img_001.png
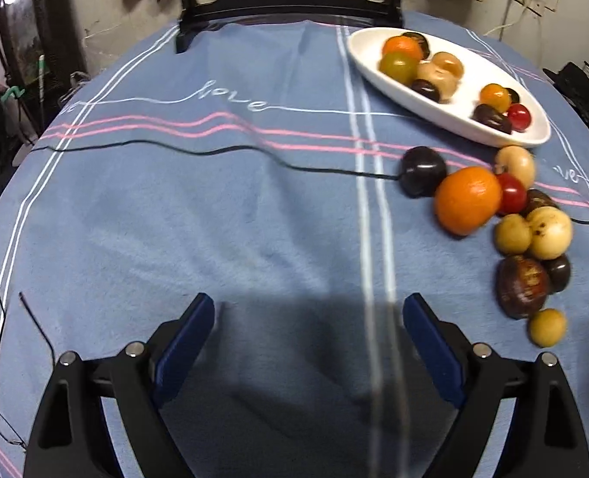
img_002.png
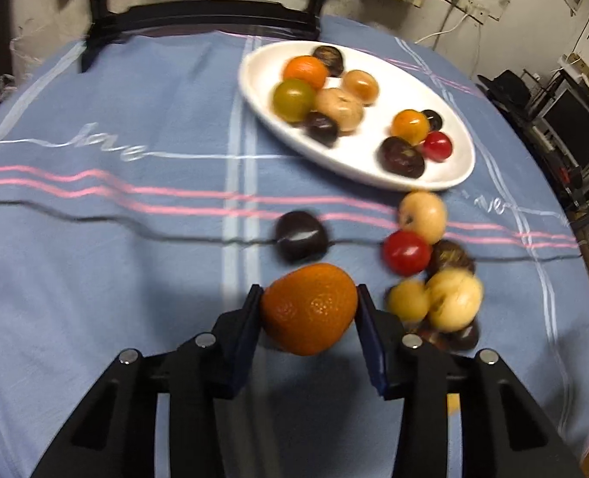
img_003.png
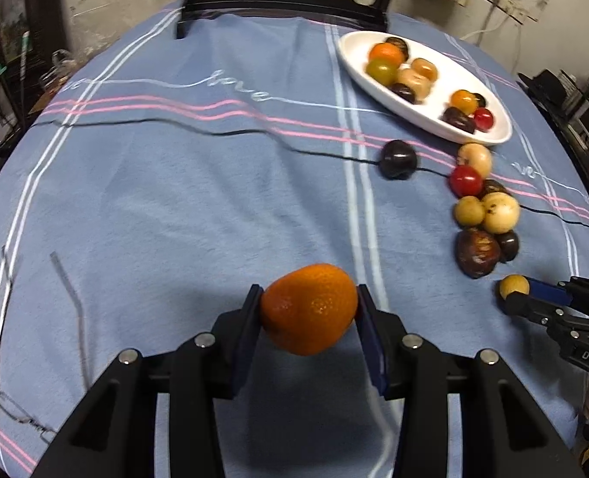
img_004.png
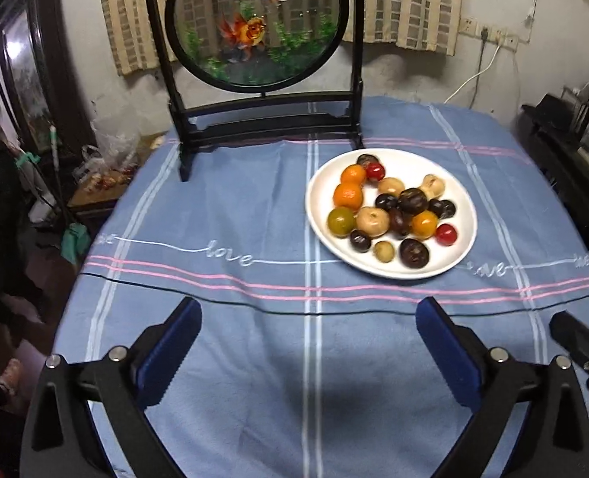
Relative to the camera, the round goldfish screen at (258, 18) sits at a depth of 31.2 centimeters.
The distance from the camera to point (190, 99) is 106.2 centimeters.
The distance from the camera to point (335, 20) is 31.7 centimeters.
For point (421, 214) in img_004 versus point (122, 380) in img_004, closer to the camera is point (122, 380) in img_004.
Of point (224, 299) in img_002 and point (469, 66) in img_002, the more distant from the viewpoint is point (469, 66) in img_002.
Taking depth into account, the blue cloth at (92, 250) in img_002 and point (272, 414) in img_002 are 14.0 centimeters apart.
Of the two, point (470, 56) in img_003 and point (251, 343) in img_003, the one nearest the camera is point (251, 343) in img_003.
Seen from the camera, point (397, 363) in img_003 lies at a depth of 7.2 centimeters.
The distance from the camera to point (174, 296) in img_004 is 32.1 centimeters.
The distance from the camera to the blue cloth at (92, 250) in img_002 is 12.9 centimeters.
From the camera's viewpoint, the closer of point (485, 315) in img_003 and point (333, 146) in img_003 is point (485, 315) in img_003.
